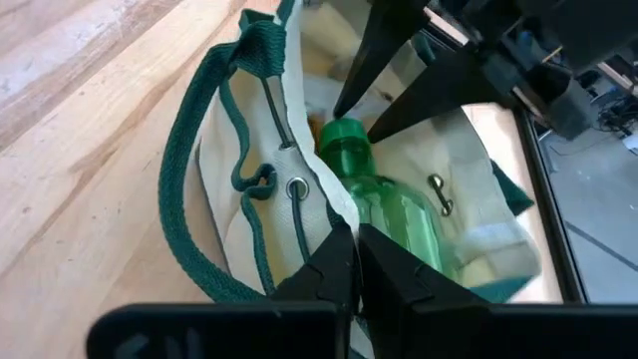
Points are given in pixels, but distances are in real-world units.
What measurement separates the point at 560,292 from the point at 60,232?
0.496m

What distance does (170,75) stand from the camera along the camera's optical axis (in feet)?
0.915

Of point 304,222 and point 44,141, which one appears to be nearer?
point 304,222

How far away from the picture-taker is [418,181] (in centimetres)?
19.6

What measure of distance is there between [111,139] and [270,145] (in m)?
0.164

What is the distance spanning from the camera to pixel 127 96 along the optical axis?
0.250m

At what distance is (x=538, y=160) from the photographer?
515 millimetres

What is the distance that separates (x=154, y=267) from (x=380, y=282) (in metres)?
0.173

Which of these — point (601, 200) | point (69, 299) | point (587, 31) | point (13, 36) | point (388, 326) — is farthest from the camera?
point (601, 200)

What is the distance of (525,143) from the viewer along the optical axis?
551 millimetres

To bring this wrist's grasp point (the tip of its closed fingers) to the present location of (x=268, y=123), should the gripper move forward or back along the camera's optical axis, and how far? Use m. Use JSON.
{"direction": "forward", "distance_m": 0.019}

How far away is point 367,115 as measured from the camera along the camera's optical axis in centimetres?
21.4

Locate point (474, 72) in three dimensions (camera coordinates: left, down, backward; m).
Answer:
(-0.080, -0.057, -0.166)

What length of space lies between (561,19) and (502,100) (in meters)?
0.063

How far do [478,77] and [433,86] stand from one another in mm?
24

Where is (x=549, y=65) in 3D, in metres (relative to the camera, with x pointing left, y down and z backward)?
(-0.125, -0.064, -0.174)

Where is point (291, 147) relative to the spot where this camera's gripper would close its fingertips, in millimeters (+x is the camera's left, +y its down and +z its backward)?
(22, -32, -11)

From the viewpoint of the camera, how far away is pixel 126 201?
8.28 inches

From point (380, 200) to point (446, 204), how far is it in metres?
0.049

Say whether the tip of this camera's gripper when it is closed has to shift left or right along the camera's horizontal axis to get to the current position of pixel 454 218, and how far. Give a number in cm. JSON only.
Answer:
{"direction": "right", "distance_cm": 6.3}

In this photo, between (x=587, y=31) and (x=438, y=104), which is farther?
(x=438, y=104)

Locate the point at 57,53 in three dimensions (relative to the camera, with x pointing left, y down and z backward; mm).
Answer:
(199, -97, -240)

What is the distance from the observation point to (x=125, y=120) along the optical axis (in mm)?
239

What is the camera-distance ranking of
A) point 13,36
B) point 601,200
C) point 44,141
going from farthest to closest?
point 601,200 → point 13,36 → point 44,141

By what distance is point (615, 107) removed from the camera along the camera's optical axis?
2.481 metres

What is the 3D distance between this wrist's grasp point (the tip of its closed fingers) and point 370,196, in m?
0.053

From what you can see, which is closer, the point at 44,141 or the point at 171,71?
the point at 44,141
